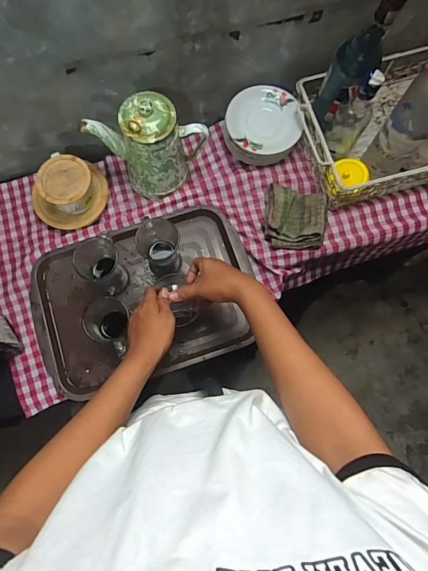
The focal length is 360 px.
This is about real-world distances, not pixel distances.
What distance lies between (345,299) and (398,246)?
2.350 feet

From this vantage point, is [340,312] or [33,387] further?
[340,312]

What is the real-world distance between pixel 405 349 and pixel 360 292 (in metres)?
0.288

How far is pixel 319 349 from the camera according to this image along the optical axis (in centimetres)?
147.3

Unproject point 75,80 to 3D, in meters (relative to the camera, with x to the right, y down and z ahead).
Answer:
(-0.240, -0.355, 0.598)

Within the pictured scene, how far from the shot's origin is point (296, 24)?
0.635 metres

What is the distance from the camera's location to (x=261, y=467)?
0.987ft

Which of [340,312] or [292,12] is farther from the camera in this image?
[340,312]

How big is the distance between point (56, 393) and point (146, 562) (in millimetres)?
549

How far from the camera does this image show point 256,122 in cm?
71.8

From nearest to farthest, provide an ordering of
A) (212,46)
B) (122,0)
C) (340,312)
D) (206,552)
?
(206,552), (122,0), (212,46), (340,312)

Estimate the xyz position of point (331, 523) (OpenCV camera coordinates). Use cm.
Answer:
(7.6, 15.6, 24.8)

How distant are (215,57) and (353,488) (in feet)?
2.220

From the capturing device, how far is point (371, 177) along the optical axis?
0.748 metres

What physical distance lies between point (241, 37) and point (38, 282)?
595 millimetres

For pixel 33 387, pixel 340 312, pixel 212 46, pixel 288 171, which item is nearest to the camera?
pixel 212 46

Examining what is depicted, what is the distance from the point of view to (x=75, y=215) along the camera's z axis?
0.719m

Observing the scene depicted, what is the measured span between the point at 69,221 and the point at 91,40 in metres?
0.329

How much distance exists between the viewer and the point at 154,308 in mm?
539

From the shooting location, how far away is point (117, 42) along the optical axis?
55.1cm

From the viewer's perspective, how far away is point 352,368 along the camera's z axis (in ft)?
4.839

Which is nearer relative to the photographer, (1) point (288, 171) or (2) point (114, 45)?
(2) point (114, 45)

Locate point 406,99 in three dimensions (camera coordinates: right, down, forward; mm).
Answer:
(308, -301, 602)
